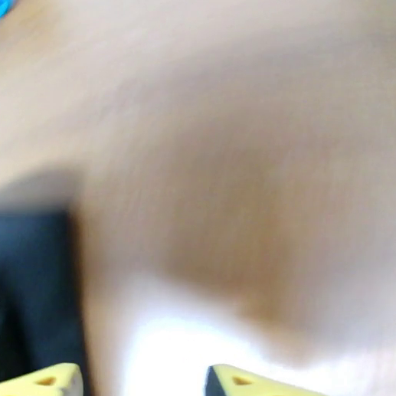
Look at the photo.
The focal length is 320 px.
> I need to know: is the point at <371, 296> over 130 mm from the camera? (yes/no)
No
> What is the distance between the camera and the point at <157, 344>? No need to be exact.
122 mm
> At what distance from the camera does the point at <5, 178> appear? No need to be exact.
136 mm
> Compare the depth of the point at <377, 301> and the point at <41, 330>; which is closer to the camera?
The point at <377, 301>
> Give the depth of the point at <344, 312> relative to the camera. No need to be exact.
106 mm
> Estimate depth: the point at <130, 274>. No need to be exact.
123 mm
